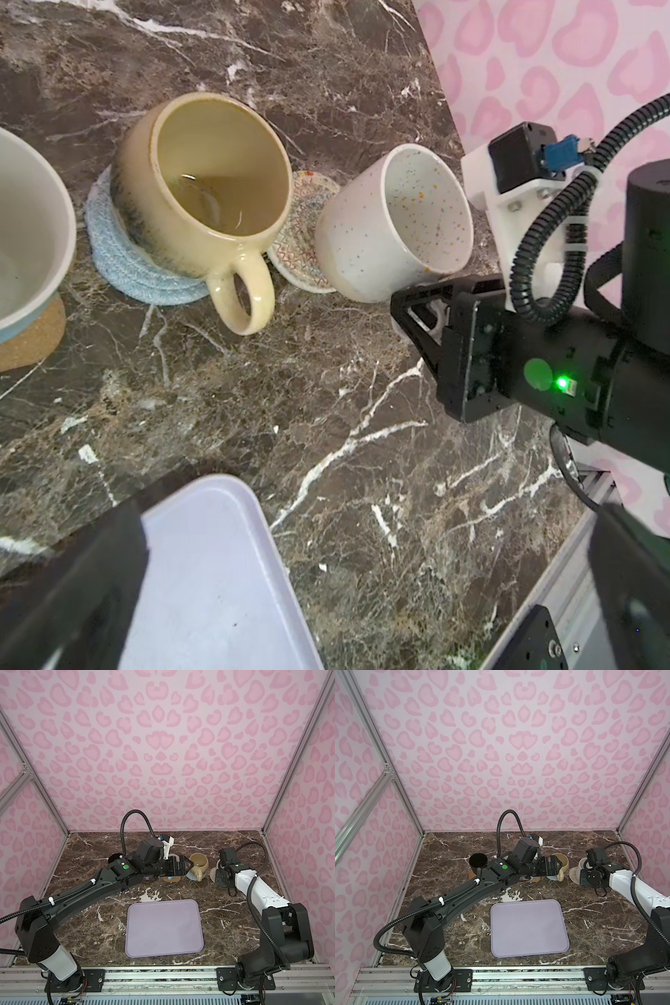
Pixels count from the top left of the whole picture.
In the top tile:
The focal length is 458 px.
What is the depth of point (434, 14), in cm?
65.8
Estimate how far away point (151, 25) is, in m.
0.36
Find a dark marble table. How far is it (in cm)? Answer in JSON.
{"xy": [222, 0], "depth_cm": 40.7}
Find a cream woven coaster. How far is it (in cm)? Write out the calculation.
Position in the image: (300, 248)
Edges: (299, 287), (307, 170)
Apparent span = √((307 - 299)² + (287 - 170)²) = 117 px
True span ≈ 10.2 cm
Depth = focal length × true span / apparent span = 458 × 10.2 / 117 = 39.9 cm
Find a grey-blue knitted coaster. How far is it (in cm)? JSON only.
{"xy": [124, 270], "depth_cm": 29.8}
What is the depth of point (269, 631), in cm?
30.1
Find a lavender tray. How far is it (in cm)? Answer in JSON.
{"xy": [216, 566], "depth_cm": 29.2}
